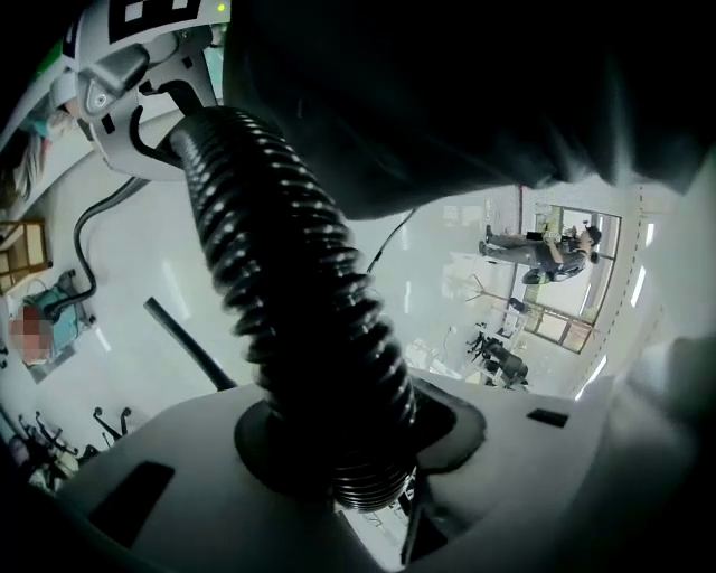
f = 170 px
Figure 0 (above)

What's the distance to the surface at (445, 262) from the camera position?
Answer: 5.3 feet.
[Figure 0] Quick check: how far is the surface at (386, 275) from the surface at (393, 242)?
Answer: 0.8 feet.
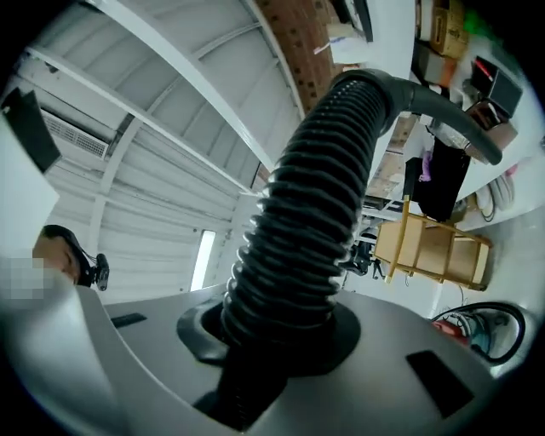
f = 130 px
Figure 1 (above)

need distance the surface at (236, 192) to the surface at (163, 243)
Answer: 5.1 feet.
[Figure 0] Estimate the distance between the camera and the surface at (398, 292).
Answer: 4.5 feet.
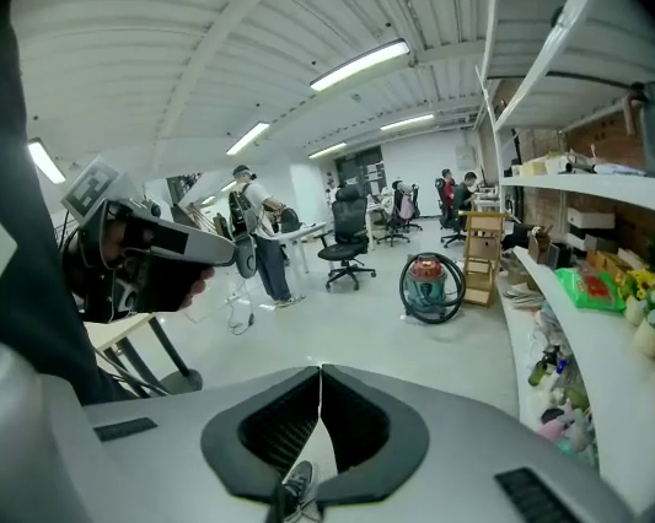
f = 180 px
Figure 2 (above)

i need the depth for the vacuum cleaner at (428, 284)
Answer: 4.4 feet.
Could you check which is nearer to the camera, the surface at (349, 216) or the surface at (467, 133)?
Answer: The surface at (349, 216).
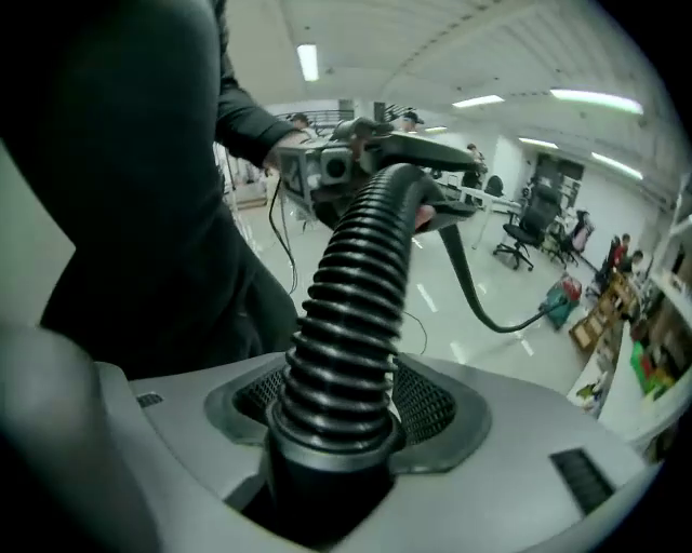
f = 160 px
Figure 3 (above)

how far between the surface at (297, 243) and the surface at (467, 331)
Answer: 6.6 feet.
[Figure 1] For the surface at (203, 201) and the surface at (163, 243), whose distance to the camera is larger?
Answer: The surface at (203, 201).
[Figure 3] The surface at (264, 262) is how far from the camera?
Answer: 5.6 feet.
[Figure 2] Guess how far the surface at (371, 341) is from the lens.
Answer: 4.3 feet.
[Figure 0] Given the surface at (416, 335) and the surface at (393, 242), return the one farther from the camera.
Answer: The surface at (416, 335).
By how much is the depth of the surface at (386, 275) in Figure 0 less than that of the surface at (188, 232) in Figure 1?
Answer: 1.7 feet.
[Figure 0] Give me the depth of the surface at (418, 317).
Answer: 5.3 feet.
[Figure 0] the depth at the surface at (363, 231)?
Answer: 3.4 feet.
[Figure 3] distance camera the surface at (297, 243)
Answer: 6.7 feet.
